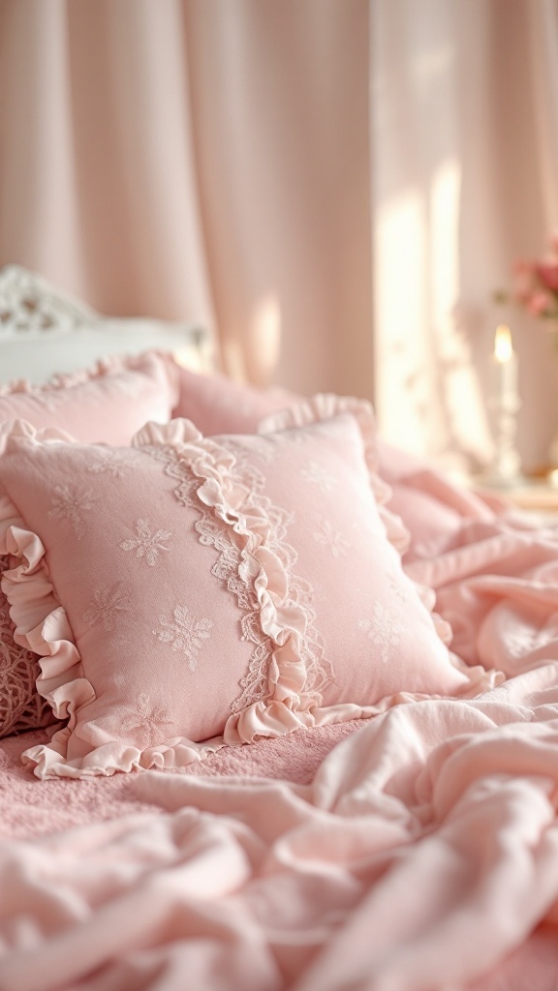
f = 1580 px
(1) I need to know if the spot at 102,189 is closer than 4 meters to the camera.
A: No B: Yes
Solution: B
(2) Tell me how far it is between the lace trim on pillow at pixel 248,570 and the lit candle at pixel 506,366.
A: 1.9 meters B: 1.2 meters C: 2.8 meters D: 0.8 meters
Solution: B
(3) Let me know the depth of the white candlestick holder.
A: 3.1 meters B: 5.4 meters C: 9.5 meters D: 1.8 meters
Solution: A
